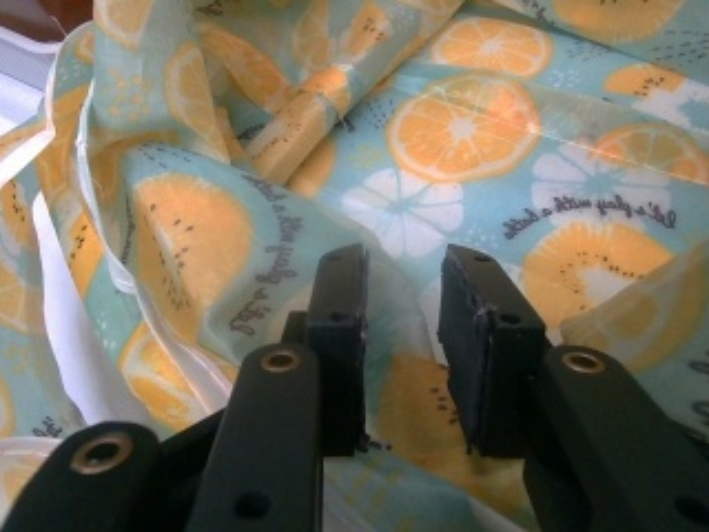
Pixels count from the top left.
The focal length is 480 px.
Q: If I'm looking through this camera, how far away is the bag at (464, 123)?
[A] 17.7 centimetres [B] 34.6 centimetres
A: [A] 17.7 centimetres
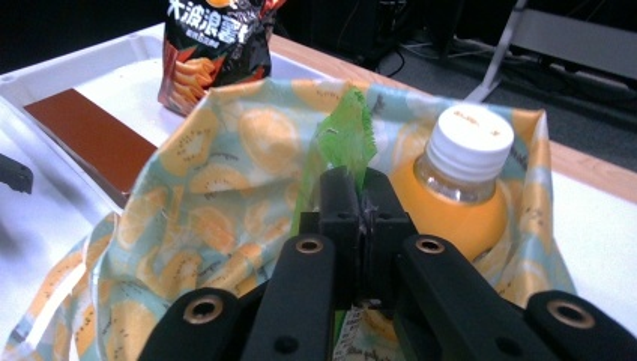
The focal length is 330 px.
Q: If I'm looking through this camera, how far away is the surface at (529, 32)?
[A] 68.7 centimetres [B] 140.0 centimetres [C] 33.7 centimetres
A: [B] 140.0 centimetres
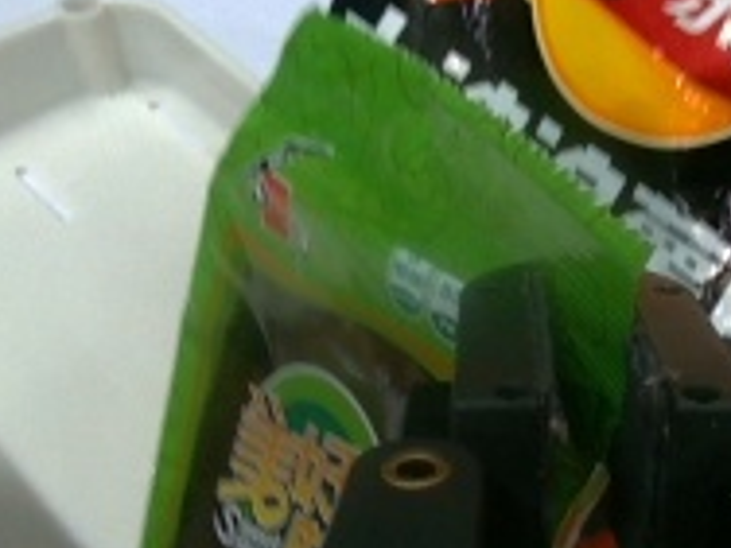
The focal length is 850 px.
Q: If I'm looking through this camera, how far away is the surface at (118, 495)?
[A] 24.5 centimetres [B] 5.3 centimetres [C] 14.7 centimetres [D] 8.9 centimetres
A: [A] 24.5 centimetres
